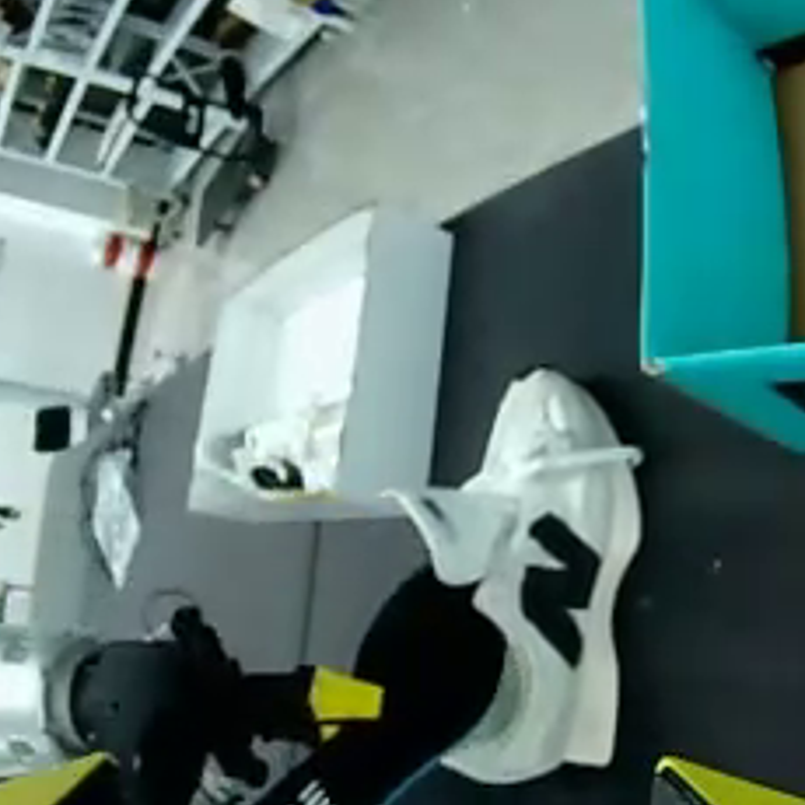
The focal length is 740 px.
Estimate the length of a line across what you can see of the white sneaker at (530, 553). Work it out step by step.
Physical size ≈ 25.3 cm
Endpoints: (502, 400), (569, 761)
Size in pixels = √((569 - 502)² + (761 - 400)²) = 367 px
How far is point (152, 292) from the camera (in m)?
5.00
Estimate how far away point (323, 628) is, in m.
0.81
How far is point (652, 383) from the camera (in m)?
0.49
